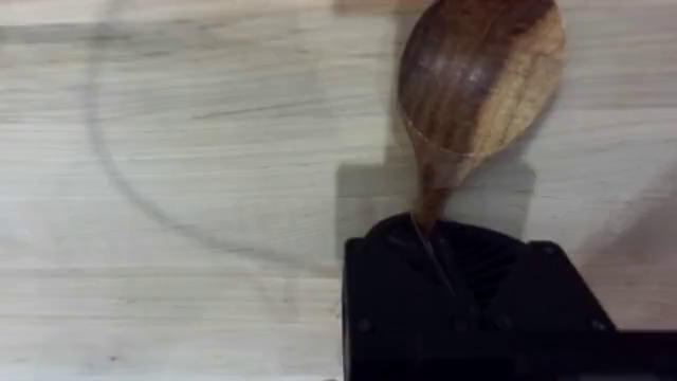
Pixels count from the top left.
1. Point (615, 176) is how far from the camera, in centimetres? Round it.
20 cm.
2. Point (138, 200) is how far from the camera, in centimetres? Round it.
22 cm.
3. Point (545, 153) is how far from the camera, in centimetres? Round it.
20 cm.
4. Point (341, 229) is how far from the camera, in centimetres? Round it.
22 cm.
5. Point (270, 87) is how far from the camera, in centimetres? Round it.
19 cm.
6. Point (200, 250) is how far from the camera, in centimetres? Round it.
23 cm.
